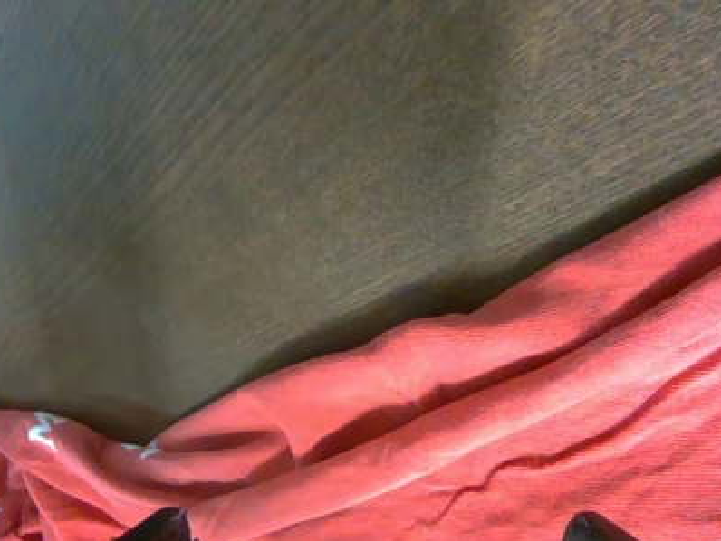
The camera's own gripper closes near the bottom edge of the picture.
> What is the depth gap between the gripper fingertips and the fabric near (698, 388), along the approach direction only, in millimetres? Number only.
59
